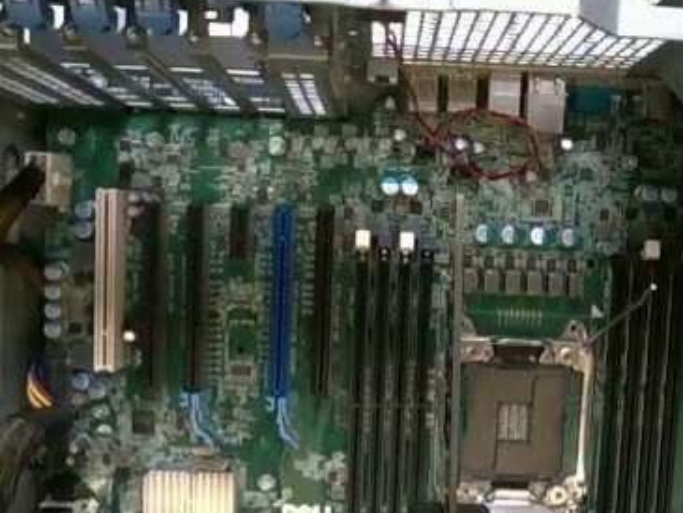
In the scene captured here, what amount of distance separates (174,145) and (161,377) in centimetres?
11.2

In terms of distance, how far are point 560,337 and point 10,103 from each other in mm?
279

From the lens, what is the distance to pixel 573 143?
35.2cm

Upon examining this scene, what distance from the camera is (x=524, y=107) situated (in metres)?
0.33

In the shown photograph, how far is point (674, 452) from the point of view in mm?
351

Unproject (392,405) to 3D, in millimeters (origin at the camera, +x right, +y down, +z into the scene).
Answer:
(25, 73, 355)

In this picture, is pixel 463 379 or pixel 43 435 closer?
pixel 43 435

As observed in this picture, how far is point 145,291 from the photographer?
0.36 m

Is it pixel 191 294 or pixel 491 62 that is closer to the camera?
pixel 491 62

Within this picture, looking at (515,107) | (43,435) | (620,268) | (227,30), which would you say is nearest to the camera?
(227,30)

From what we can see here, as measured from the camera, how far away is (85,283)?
1.190ft

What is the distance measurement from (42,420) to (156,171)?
0.421 feet

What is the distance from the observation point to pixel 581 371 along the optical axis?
1.158 feet

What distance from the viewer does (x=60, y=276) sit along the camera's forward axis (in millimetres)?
361

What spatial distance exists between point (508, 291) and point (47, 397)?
21.8 centimetres

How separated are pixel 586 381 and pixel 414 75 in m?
0.17

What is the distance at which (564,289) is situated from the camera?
1.155 feet

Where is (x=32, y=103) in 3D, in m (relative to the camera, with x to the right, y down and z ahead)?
(-0.142, -0.070, 0.355)

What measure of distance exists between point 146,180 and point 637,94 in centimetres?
23.9

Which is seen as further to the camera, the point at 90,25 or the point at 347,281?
the point at 347,281

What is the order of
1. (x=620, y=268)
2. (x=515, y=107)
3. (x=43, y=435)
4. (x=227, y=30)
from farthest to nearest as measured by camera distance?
(x=620, y=268) > (x=515, y=107) > (x=43, y=435) > (x=227, y=30)

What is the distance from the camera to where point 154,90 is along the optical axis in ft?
1.05

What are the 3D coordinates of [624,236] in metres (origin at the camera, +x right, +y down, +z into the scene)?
(0.138, -0.010, 0.353)
